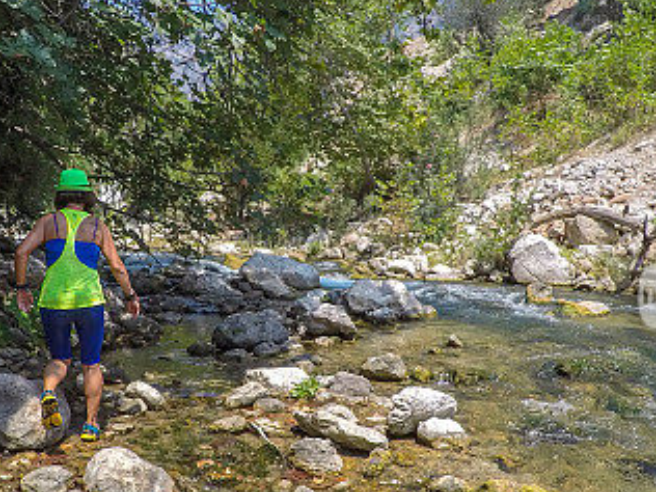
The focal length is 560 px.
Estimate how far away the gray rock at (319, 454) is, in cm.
409.2
